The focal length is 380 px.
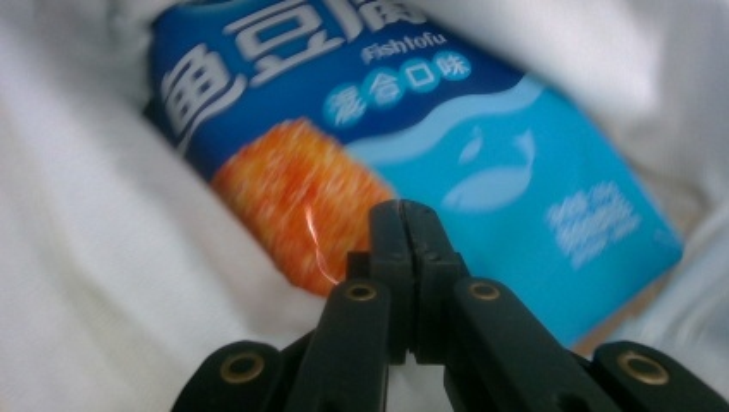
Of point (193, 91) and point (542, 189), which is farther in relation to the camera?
point (193, 91)

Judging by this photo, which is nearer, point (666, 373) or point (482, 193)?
point (666, 373)

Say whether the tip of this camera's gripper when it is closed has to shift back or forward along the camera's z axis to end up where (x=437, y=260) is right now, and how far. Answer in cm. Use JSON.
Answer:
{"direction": "back", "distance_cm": 3.8}

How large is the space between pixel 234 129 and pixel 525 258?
10.7cm

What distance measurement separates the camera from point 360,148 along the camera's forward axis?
0.127 metres

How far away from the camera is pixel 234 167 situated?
5.15 inches

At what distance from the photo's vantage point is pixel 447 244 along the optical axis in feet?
0.261

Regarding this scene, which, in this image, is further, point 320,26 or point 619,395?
point 320,26

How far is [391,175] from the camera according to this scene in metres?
0.123

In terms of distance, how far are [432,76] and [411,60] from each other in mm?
10

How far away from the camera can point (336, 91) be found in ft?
0.442

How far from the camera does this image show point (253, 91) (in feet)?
0.451

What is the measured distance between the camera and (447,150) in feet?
0.409

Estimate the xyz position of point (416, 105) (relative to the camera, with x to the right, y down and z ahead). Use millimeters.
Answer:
(19, -35, 131)

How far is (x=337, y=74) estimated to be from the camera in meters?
0.137

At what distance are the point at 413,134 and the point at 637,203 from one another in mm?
79

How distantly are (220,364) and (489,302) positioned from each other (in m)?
0.045

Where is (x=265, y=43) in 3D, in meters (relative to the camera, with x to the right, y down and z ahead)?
(-0.038, -0.063, 0.145)

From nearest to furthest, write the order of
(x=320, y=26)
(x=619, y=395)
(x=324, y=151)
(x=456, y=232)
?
(x=619, y=395)
(x=456, y=232)
(x=324, y=151)
(x=320, y=26)

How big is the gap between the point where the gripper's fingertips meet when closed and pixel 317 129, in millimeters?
45

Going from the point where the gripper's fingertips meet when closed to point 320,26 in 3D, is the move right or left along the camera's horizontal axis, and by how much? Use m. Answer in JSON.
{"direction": "left", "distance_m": 0.026}

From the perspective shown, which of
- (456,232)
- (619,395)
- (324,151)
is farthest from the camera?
(324,151)

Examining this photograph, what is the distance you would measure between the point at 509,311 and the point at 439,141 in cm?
7.4

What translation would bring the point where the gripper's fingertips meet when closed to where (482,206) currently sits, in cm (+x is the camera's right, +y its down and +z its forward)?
(2.9, -0.6, 0.7)

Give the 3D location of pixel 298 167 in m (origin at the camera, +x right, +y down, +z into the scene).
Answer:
(-0.022, -0.013, 0.126)

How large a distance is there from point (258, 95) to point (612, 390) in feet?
0.428

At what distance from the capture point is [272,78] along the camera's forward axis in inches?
5.45
